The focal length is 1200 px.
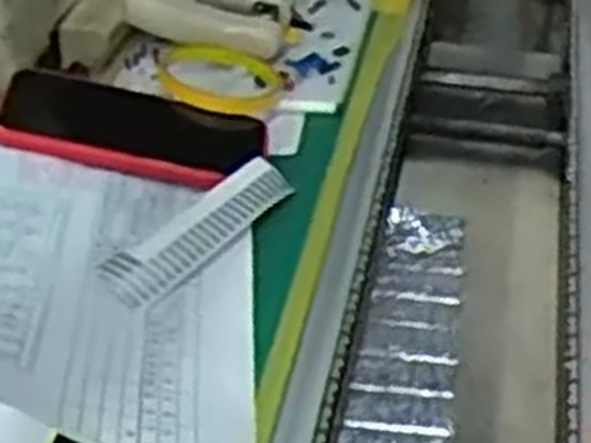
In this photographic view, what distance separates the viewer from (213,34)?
0.844 m

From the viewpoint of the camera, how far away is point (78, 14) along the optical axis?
3.348 feet

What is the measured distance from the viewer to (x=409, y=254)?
0.865 m

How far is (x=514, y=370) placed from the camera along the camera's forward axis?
78.4cm

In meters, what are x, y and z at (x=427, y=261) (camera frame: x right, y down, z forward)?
(0.096, 0.029, 0.862)

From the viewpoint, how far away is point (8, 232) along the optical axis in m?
0.662

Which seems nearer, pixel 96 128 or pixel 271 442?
pixel 271 442

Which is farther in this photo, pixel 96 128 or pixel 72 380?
pixel 96 128

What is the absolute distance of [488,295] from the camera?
0.829m

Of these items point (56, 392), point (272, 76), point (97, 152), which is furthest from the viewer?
point (272, 76)

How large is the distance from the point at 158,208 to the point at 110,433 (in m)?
0.206

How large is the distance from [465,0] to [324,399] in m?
0.703

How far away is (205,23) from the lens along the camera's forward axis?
84.5 centimetres

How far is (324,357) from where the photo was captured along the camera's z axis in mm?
629

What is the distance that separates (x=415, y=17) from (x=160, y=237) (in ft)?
1.192

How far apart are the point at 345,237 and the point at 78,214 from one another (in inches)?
6.08

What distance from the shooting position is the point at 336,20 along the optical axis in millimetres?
899

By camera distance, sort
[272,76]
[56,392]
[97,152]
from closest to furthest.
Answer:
[56,392] → [97,152] → [272,76]

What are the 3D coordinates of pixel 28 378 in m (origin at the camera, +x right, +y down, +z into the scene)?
(-0.118, 0.070, 0.546)

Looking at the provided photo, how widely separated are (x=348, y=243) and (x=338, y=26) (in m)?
0.243

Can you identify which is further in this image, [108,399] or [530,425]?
[530,425]

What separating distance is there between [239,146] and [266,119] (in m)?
0.026

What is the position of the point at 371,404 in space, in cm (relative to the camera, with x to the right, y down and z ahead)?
(4.8, 11.4, 74.3)
